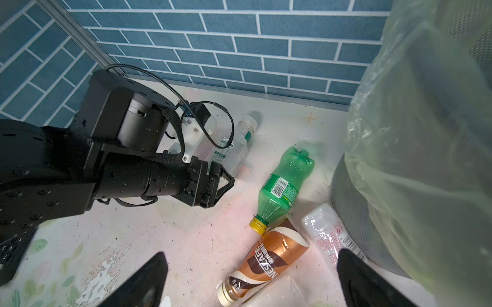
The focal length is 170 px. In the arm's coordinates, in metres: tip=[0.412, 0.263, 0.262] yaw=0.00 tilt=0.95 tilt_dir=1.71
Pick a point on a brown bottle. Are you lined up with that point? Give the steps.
Brown bottle: pixel (268, 260)
Going straight down, the gripper lands at: (272, 256)
Gap right in the image ≈ -0.006 m
Gap up in the image ≈ -0.004 m
Image right, in the arm's axes = (cos(yaw), sin(yaw)) = (cos(0.00), sin(0.00)) = (1.000, 0.000)
Image up, in the arm's axes = (-sin(yaw), cos(yaw)) = (0.000, 1.000)
Move = gap right · image right + gap up · image up = -0.006 · (1.000, 0.000) + (-0.004) · (0.000, 1.000) = (-0.006, -0.004) m
Goal = tip + move = (0.412, 0.263) + (-0.006, -0.004) = (0.406, 0.259) m
Length of the move = √((-0.006)² + (-0.004)²) = 0.007 m
Lined up (within 0.02 m)? 0.007 < 0.02, so yes
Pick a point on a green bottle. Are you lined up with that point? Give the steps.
Green bottle: pixel (285, 183)
Going straight down, the gripper lands at: (272, 256)
Gap right in the image ≈ 0.029 m
Gap up in the image ≈ 0.105 m
Image right, in the arm's axes = (cos(yaw), sin(yaw)) = (cos(0.00), sin(0.00)) = (1.000, 0.000)
Image up, in the arm's axes = (-sin(yaw), cos(yaw)) = (0.000, 1.000)
Move = gap right · image right + gap up · image up = 0.029 · (1.000, 0.000) + 0.105 · (0.000, 1.000) = (0.029, 0.105) m
Goal = tip + move = (0.412, 0.263) + (0.029, 0.105) = (0.441, 0.368) m
Length of the move = √(0.029² + 0.105²) = 0.109 m
Lined up (within 0.02 m)? 0.109 ≥ 0.02, so no
